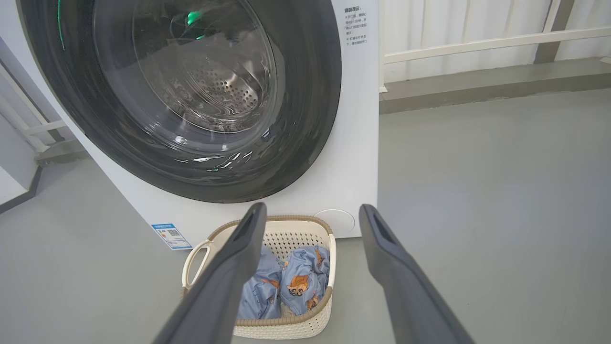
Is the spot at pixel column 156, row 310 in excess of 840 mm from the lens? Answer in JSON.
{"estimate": false}
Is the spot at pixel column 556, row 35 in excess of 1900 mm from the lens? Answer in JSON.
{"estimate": false}
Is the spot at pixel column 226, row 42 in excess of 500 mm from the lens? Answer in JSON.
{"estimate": false}
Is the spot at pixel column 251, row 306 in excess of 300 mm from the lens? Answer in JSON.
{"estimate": true}
